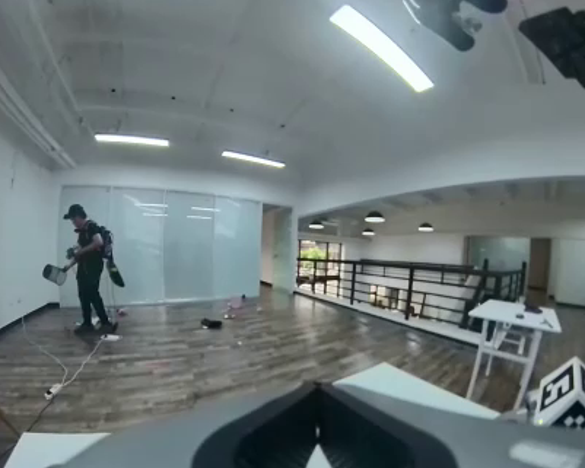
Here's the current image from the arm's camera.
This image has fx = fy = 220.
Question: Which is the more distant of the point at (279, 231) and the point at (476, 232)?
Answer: Comparing the point at (476, 232) and the point at (279, 231), the more distant object is the point at (279, 231).

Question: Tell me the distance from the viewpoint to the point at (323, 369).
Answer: Relative to the camera, the point at (323, 369) sits at a depth of 1.7 meters.

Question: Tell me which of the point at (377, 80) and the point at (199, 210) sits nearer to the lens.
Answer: When the point at (377, 80) and the point at (199, 210) are compared by distance to the camera, the closer is the point at (377, 80).

